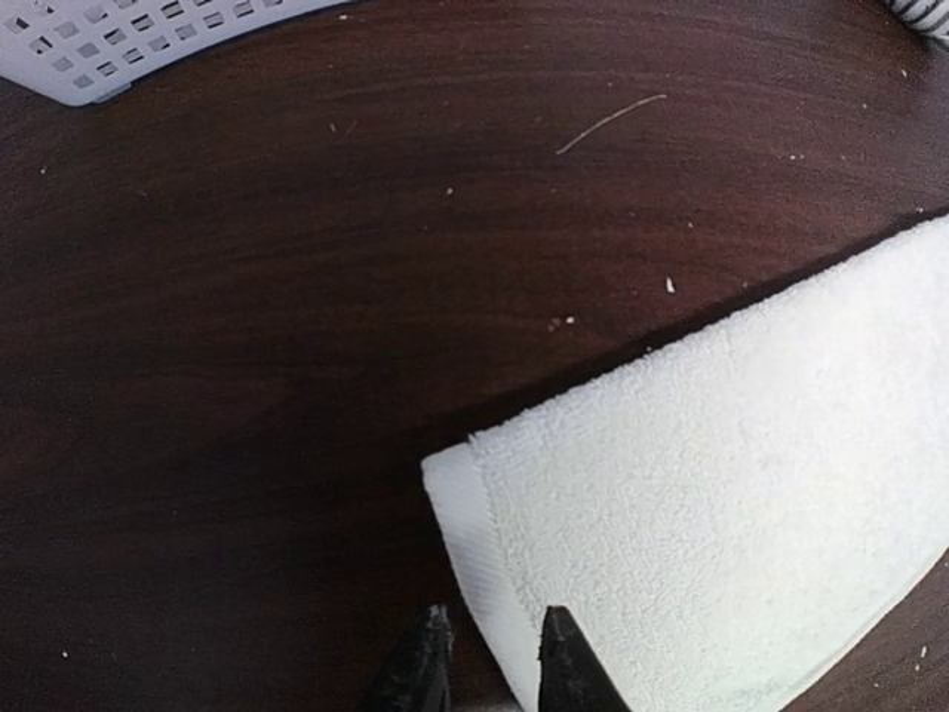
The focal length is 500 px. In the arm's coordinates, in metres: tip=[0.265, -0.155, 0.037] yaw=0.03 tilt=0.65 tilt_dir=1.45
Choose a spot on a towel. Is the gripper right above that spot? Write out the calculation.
Towel: at (730, 503)
Spot straight below the gripper: (479, 596)
Error right in the image ≈ 0.074 m
Error up in the image ≈ 0.022 m
Image right, in the arm's axes = (cos(yaw), sin(yaw)) = (cos(0.03), sin(0.03)) = (1.000, 0.030)
Image up, in the arm's axes = (-sin(yaw), cos(yaw)) = (-0.030, 1.000)
Move = error right · image right + error up · image up = 0.074 · (1.000, 0.030) + 0.022 · (-0.030, 1.000) = (0.073, 0.024) m
New position = tip + move = (0.265, -0.155) + (0.073, 0.024) = (0.338, -0.131) m
Distance to move = √(0.073² + 0.024²) = 0.077 m
Lined up (within 0.02 m)? 0.077 ≥ 0.02, so no
